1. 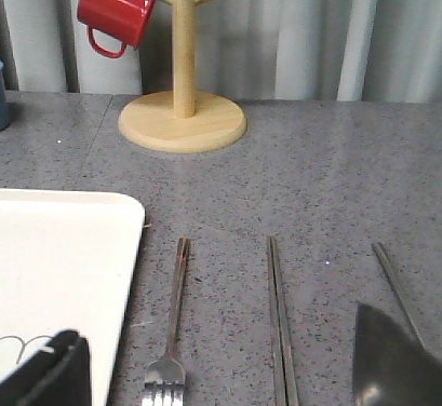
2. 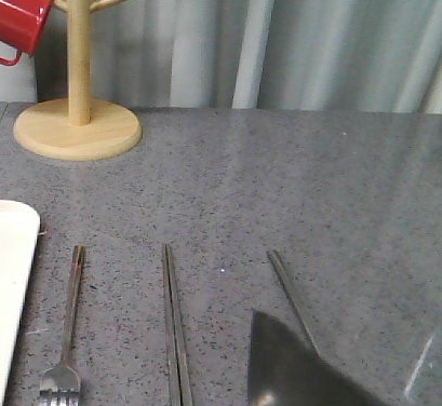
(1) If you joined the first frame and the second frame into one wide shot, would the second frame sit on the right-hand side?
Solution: Yes
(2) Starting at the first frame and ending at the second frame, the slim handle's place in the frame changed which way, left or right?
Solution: Left
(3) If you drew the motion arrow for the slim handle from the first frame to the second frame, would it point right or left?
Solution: Left
